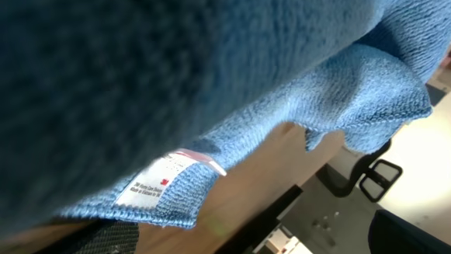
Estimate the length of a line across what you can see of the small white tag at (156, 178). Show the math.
True span ≈ 2.4 cm
Endpoints: (132, 205), (179, 154)
Span in the image = √((179 − 132)² + (205 − 154)²) = 69 px
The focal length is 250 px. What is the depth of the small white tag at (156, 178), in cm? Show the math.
Depth = focal length × true span ÷ span in the image = 250 × 2.4 ÷ 69 = 8.7 cm
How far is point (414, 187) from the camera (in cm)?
280.1
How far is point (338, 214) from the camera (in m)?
3.170
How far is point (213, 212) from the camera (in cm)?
18.9
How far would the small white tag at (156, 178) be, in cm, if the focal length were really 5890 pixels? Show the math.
Depth = focal length × true span ÷ span in the image = 5890 × 2.4 ÷ 69 = 204.9 cm
